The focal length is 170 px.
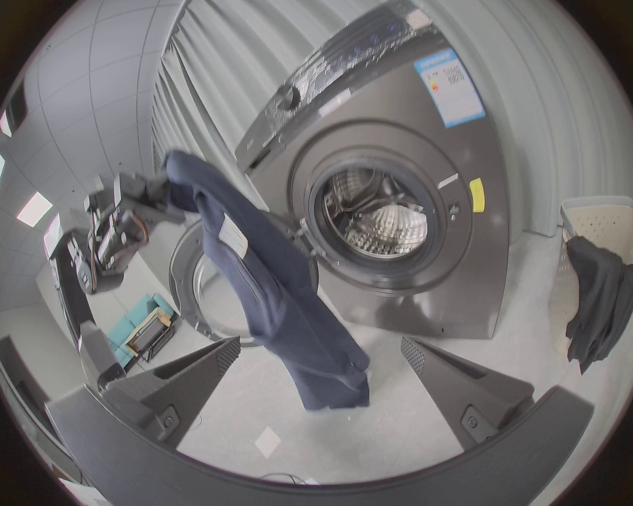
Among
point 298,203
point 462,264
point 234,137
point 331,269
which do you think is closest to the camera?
point 462,264

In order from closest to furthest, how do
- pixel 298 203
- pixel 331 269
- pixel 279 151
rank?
pixel 279 151 < pixel 298 203 < pixel 331 269

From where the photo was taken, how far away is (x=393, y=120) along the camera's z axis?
0.219 m

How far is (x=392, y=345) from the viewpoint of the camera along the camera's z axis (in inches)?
21.74

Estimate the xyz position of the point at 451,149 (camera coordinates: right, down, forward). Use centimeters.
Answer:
(20.7, -16.1, 19.6)

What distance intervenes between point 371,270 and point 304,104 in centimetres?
43.5

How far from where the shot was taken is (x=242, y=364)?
0.840m

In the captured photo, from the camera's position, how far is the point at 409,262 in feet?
1.269

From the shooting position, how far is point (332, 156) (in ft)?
1.084

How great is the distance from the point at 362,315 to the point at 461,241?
0.457 metres

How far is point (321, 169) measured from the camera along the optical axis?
364 mm

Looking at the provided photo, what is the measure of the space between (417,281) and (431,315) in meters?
0.139

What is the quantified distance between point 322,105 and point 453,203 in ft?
0.969

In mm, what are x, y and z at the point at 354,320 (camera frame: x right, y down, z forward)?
(157, 288, 693)

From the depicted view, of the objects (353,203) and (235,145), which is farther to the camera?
(235,145)

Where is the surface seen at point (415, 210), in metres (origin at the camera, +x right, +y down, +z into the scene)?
(0.357, -0.157, 0.564)

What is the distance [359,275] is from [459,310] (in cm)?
30.1

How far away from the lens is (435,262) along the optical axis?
33.5 centimetres

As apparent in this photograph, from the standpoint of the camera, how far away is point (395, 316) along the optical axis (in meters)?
0.524

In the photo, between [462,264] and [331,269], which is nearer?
[462,264]

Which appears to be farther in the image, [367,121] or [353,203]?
[353,203]

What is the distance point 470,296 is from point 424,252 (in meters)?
0.172

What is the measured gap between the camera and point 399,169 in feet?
0.889
